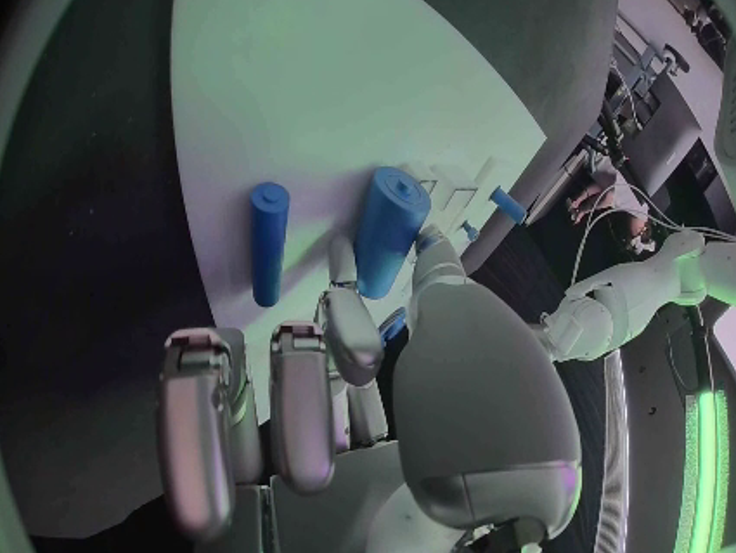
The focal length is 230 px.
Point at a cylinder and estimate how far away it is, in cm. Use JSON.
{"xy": [395, 210], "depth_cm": 10.3}
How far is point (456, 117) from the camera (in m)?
0.120
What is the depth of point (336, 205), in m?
0.114
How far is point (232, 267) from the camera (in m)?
0.091
